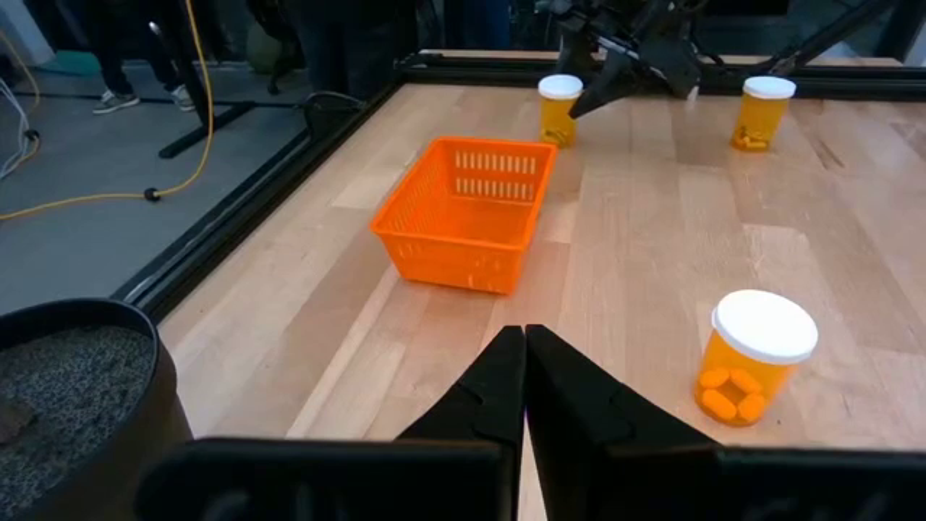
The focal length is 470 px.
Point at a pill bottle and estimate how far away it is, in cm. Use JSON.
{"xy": [763, 335], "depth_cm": 23.0}
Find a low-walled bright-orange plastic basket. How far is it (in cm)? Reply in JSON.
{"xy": [455, 222], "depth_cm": 42.4}
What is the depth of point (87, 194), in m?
2.18
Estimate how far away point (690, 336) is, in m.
0.31
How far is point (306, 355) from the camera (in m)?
0.31
